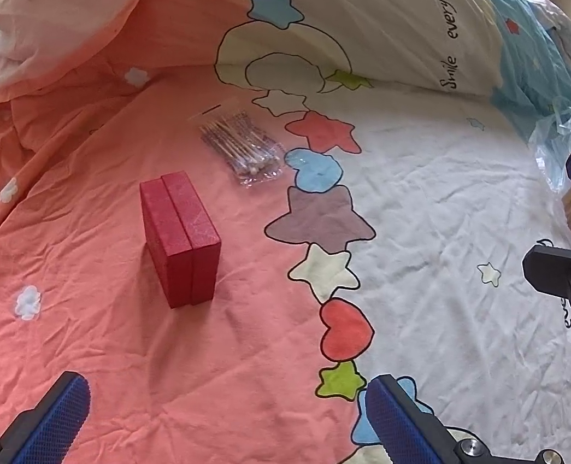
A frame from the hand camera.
red box (x, y): 181,240
